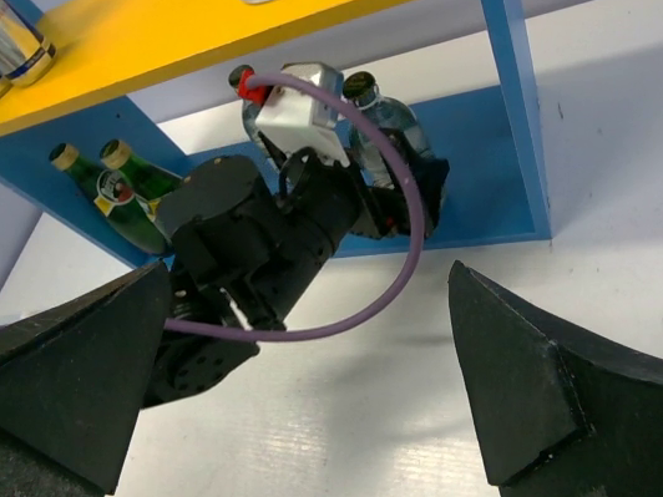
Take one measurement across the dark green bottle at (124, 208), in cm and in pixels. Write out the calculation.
True size ≈ 18.3 cm
Edge pixels: (63, 143), (166, 253)
Apparent size = sqrt((166 - 63)^2 + (253 - 143)^2) = 151 px
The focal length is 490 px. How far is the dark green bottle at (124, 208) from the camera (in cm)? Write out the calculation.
Depth = focal length * true size / apparent size = 490 * 18.3 / 151 = 59.4 cm
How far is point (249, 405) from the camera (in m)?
0.47
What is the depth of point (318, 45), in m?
0.70
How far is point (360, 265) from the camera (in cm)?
50.4
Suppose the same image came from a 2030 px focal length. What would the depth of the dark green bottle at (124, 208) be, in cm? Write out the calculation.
Depth = focal length * true size / apparent size = 2030 * 18.3 / 151 = 246.0 cm
